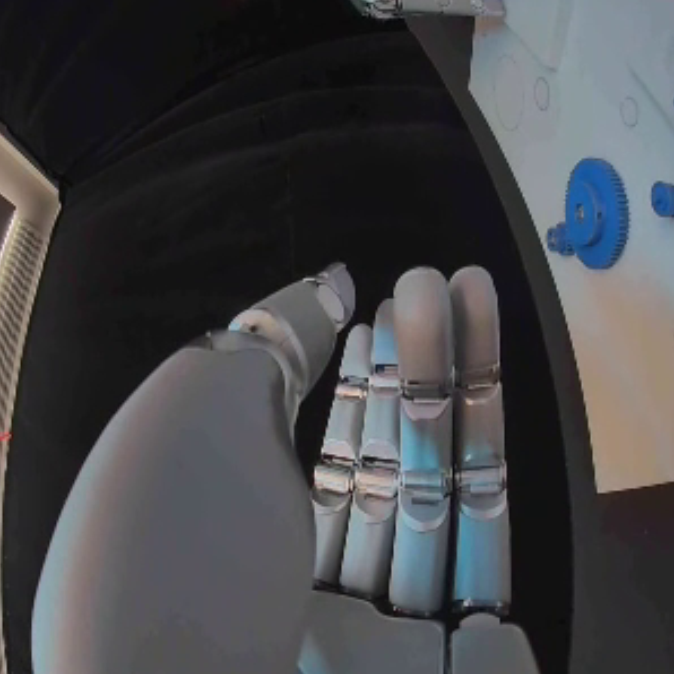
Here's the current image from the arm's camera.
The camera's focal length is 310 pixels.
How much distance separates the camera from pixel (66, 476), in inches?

24.0 in

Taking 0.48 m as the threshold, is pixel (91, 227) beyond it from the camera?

Yes

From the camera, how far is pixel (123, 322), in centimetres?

71.4 cm

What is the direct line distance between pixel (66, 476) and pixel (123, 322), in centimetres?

40.7 cm

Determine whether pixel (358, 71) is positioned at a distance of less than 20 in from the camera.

No

